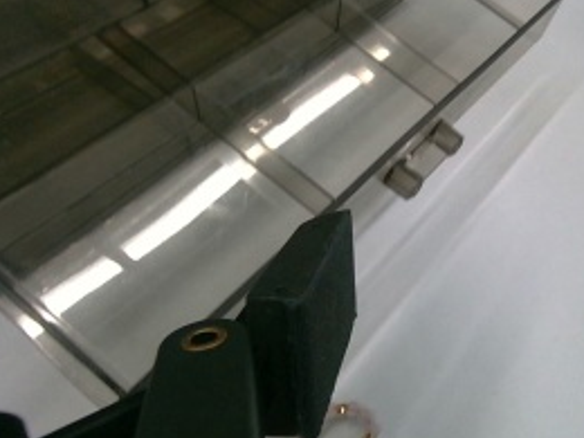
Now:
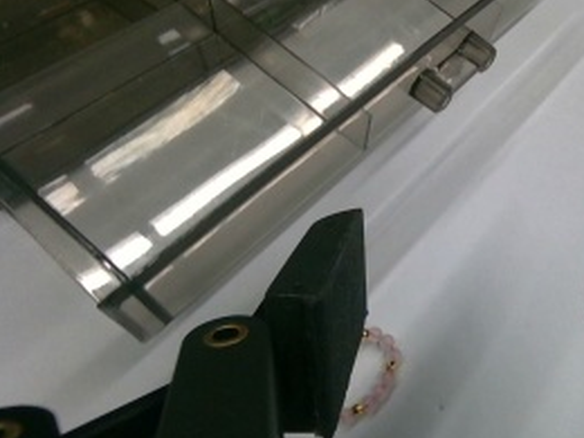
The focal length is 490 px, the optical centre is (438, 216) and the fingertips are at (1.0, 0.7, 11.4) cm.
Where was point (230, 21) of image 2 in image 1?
[212, 110]
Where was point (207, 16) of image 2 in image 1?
[192, 108]
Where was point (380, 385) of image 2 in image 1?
out of view
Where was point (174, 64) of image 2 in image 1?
[161, 152]
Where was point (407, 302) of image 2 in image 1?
[383, 373]
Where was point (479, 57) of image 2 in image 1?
[448, 143]
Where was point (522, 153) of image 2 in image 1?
[490, 222]
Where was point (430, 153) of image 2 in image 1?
[403, 225]
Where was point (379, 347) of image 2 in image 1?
[356, 421]
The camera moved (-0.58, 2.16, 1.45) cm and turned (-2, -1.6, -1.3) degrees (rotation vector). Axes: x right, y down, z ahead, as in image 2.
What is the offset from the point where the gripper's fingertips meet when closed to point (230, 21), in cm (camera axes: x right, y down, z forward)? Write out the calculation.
In image 1: (212, 110)
Lens distortion: small
Without the rotation = (212, 110) rotated by (2, 1.6, 1.3) degrees = (229, 88)
Parallax in y = 88 - 21 = 67 px
Pixels from centre = 88 - 216 = -128 px
Depth = (focal length * move down - pixels from centre * move ahead) / parallax = (490 * 2.16 - (-128) * 1.45) / 67 = (1058.4 - (-185.6)) / 67 = 1244 / 67 = 18.6 cm
Right of the camera = (x - centre x) * depth / focal length = (230 - 438) * 18.6 / 490 = -7.9 cm
Down from the camera = (y - centre y) * depth / focal length = (21 - 216) * 18.6 / 490 = -7.4 cm
From the fingertips = (right, down, depth) - fingertips = (-7.9, -7.4, 18.6) - (1.0, 0.7, 11.4) = (-8.9, -8.1, 7.2) cm
Is that point where the fingertips would close? no
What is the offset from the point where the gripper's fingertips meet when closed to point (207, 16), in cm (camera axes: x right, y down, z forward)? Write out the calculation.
In image 1: (192, 108)
Lens distortion: small
Without the rotation = (192, 108) rotated by (2, 1.6, 1.3) degrees = (210, 86)
Parallax in y = 86 - 16 = 70 px
Pixels from centre = 86 - 216 = -130 px
Depth = (focal length * move down - pixels from centre * move ahead) / parallax = (490 * 2.16 - (-130) * 1.45) / 70 = (1058.4 - (-188.5)) / 70 = 1246.9 / 70 = 17.8 cm
Right of the camera = (x - centre x) * depth / focal length = (207 - 438) * 17.8 / 490 = -8.4 cm
Down from the camera = (y - centre y) * depth / focal length = (16 - 216) * 17.8 / 490 = -7.3 cm
From the fingertips = (right, down, depth) - fingertips = (-8.4, -7.3, 17.8) - (1.0, 0.7, 11.4) = (-9.4, -8.0, 6.4) cm
Is that point where the fingertips would close? no
